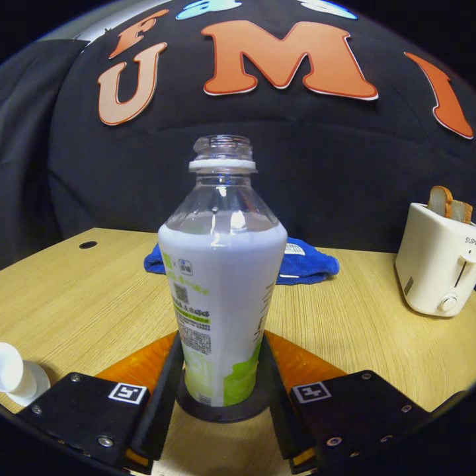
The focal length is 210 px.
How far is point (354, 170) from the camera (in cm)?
30.3
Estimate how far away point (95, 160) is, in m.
0.500
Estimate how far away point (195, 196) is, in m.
0.092
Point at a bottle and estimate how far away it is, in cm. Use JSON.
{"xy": [221, 235], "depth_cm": 7.9}
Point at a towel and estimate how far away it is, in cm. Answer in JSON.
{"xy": [309, 265], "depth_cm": 33.0}
